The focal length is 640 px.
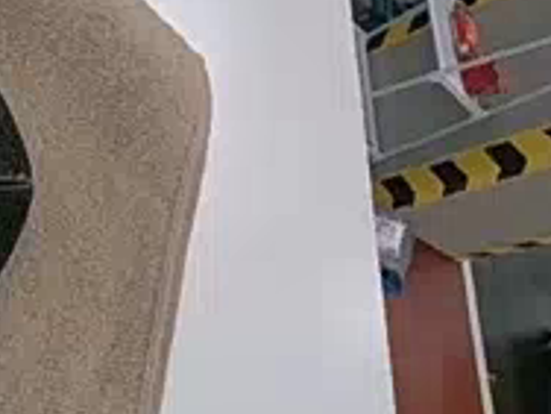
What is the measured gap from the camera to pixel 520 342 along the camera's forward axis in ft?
11.080

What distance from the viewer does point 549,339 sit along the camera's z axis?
151.43 inches

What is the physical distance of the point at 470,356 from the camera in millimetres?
2769

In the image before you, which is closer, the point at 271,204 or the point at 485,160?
the point at 271,204

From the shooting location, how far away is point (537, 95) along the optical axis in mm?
2004

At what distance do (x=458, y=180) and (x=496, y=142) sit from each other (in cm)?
17.8

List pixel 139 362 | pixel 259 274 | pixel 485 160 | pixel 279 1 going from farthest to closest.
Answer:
pixel 485 160 > pixel 279 1 > pixel 259 274 > pixel 139 362

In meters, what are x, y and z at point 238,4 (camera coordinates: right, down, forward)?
(-0.023, -0.124, 0.385)

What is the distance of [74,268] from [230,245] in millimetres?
99

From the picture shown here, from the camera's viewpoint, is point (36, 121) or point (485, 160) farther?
point (485, 160)

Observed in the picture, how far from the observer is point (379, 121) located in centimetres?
234.3

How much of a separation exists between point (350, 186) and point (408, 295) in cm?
207.0

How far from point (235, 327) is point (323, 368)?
0.237ft

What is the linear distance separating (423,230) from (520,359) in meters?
1.207

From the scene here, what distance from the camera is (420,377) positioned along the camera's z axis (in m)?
2.331

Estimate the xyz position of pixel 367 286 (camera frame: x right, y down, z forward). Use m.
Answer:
(0.058, 0.050, 0.410)

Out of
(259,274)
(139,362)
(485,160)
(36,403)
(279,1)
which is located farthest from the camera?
(485,160)

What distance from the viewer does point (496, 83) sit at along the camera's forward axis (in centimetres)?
196.2

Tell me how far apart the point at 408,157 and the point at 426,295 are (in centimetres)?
62.6

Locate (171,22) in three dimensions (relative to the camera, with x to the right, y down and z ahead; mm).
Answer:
(-55, -96, 326)

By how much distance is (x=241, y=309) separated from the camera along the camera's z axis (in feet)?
1.005

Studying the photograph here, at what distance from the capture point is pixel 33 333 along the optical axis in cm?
20.2

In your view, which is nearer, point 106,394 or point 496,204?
point 106,394
